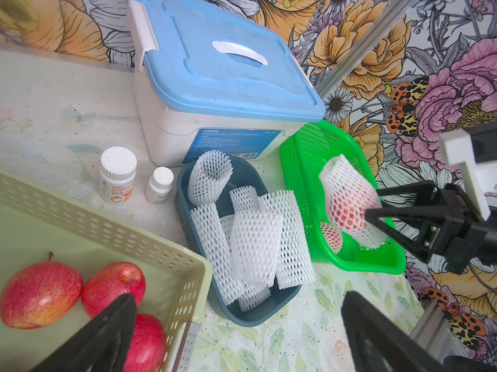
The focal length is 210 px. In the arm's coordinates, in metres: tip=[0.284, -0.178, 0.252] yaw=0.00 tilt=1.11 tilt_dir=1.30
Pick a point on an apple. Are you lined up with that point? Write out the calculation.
Apple: pixel (41, 293)
Going straight down, the gripper lands at: (158, 321)
Offset right in the picture ≈ -0.112 m
Offset up in the picture ≈ 0.020 m
Picture right, in the arm's axes = (cos(yaw), sin(yaw)) = (cos(0.00), sin(0.00)) = (1.000, 0.000)
Picture up, in the arm's axes = (-sin(yaw), cos(yaw)) = (0.000, 1.000)
Move = offset right × picture right + offset up × picture up = -0.112 × (1.000, 0.000) + 0.020 × (0.000, 1.000) = (-0.112, 0.020) m
Goal = tip + move = (0.284, -0.178) + (-0.112, 0.020) = (0.172, -0.158) m
Distance to move = √((-0.112)² + 0.020²) = 0.114 m
Lined up (within 0.02 m)? 0.114 ≥ 0.02, so no
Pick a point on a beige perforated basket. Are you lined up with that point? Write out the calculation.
Beige perforated basket: pixel (9, 220)
Going straight down, the gripper lands at: (158, 321)
Offset right in the picture ≈ -0.183 m
Offset up in the picture ≈ 0.097 m
Picture right, in the arm's axes = (cos(yaw), sin(yaw)) = (cos(0.00), sin(0.00)) = (1.000, 0.000)
Picture up, in the arm's axes = (-sin(yaw), cos(yaw)) = (0.000, 1.000)
Move = offset right × picture right + offset up × picture up = -0.183 × (1.000, 0.000) + 0.097 × (0.000, 1.000) = (-0.183, 0.097) m
Goal = tip + move = (0.284, -0.178) + (-0.183, 0.097) = (0.101, -0.081) m
Distance to move = √((-0.183)² + 0.097²) = 0.207 m
Lined up (within 0.02 m)? 0.207 ≥ 0.02, so no
